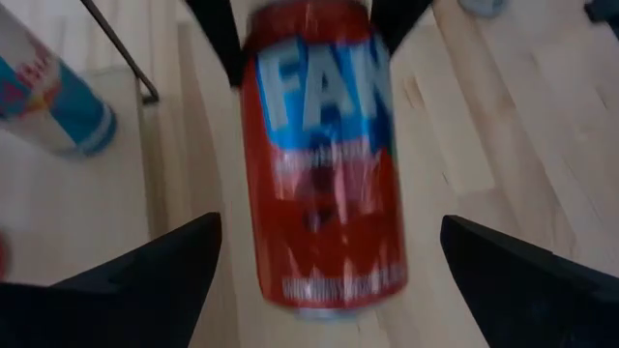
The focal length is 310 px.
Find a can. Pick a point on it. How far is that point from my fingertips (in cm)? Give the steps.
Where the fingertips would meet: pixel (340, 232), depth ~ 11.0 cm
Can: pixel (323, 183), depth ~ 10.8 cm
Forward = object depth - fingertip depth = 10.8 - 11.0 = -0.2 cm
Right of the fingertips ~ -0.6 cm
Down from the fingertips ~ -1.7 cm
Distance = sqrt(forward**2 + right**2 + down**2) = sqrt((-0.2)**2 + (-0.6)**2 + (-1.7)**2) = 1.8 cm
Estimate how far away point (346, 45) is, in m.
0.111
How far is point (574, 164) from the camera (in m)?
0.298
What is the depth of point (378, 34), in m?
0.121
